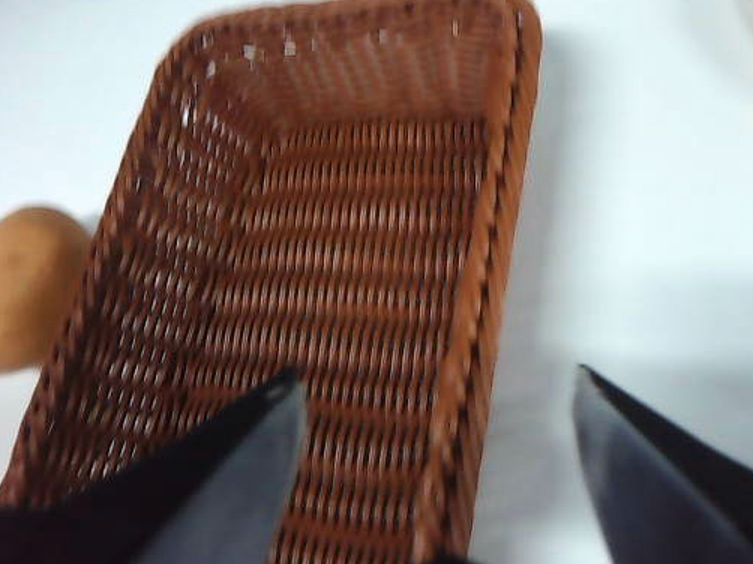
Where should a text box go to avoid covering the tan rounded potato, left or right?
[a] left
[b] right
b
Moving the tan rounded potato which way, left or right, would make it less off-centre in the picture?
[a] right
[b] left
a
